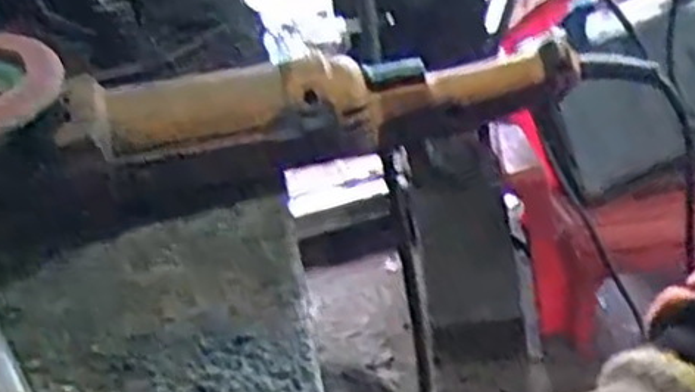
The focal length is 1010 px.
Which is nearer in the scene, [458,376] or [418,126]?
[418,126]

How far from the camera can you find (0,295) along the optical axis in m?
0.538

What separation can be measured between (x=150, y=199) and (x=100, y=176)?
0.109 ft

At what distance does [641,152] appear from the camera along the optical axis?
1.623m

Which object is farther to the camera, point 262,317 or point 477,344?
point 477,344

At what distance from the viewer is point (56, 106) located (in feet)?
1.713

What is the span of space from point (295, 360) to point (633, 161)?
127.2 centimetres

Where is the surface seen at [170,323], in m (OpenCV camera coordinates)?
(-0.088, 0.063, 0.499)

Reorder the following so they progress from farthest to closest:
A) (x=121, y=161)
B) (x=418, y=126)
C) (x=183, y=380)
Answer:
(x=418, y=126), (x=121, y=161), (x=183, y=380)

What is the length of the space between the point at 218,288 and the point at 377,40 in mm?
1148

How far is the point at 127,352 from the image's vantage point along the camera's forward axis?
1.585 ft

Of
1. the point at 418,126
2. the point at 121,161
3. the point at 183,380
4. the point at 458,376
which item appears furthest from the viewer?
the point at 458,376

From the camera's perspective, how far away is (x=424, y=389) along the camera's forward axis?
1.717 meters

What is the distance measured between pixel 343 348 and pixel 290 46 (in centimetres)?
51.5

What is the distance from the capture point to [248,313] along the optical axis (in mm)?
497

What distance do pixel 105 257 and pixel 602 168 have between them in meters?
1.198

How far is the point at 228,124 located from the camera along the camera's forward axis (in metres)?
0.561

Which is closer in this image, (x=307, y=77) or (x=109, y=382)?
(x=109, y=382)

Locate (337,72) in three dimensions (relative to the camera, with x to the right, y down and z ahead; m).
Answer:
(-0.005, -0.070, 0.570)

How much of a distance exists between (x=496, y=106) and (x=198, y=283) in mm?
220

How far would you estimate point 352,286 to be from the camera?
5.926 ft

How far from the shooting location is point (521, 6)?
1.824 metres

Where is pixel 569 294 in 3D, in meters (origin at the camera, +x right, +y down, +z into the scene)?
(0.366, 0.162, 1.671)
